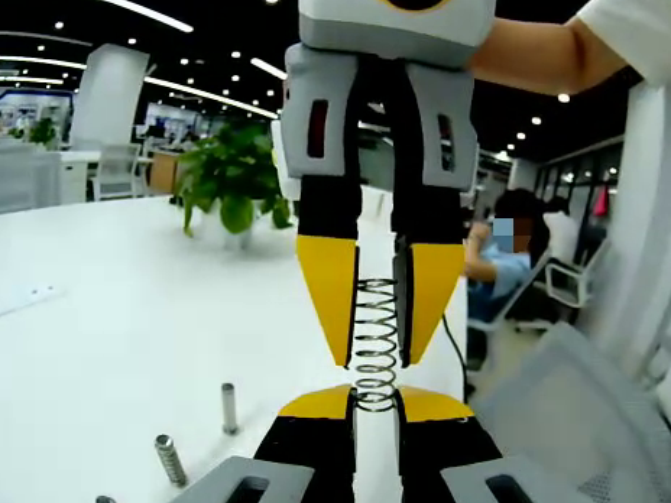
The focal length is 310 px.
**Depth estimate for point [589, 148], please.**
324.2 centimeters

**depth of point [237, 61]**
465.5 centimeters

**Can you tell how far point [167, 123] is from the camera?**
525.5 centimeters

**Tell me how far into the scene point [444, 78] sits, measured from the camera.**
11.6 centimeters

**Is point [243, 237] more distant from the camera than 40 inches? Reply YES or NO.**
NO

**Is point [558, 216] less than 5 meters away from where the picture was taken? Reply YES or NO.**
YES

